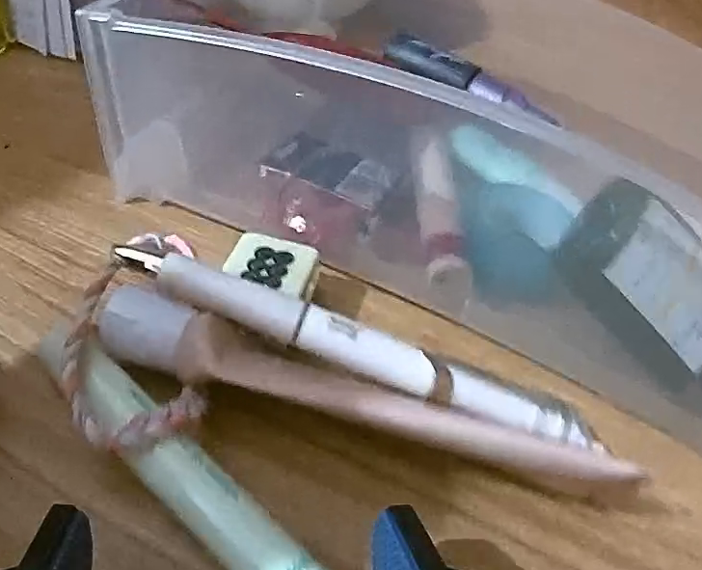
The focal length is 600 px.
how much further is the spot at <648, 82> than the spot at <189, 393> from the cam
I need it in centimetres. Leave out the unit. 11
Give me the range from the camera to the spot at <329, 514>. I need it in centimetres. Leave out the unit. 14
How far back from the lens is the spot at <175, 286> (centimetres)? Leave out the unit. 14
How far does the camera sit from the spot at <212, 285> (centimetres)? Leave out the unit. 14
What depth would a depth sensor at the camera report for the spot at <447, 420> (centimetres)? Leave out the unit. 14
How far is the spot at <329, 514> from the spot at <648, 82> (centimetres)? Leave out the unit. 24
